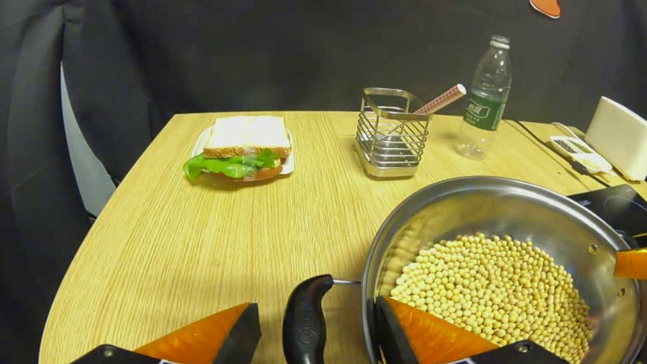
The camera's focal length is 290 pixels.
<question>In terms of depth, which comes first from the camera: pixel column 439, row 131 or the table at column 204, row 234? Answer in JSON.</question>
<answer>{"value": "table at column 204, row 234"}</answer>
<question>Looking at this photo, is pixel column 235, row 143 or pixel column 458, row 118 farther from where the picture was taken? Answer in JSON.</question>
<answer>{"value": "pixel column 458, row 118"}</answer>
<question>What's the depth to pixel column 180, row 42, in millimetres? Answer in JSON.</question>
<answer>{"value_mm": 495}</answer>
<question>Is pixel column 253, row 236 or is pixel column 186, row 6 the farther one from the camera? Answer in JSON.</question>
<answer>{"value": "pixel column 186, row 6"}</answer>
